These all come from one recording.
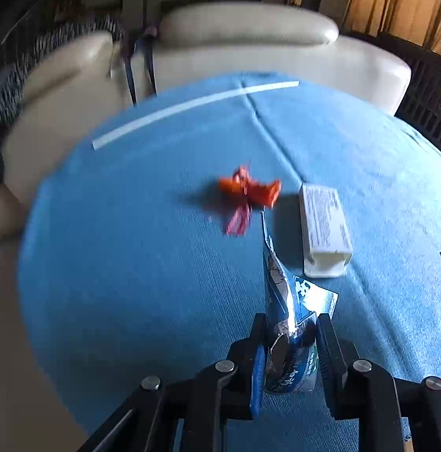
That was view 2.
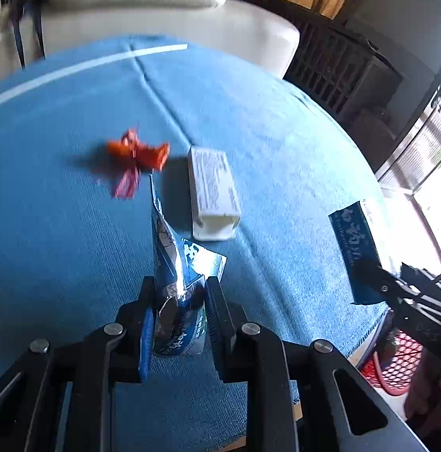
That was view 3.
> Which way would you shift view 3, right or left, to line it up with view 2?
Right.
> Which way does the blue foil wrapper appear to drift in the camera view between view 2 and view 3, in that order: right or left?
Left.
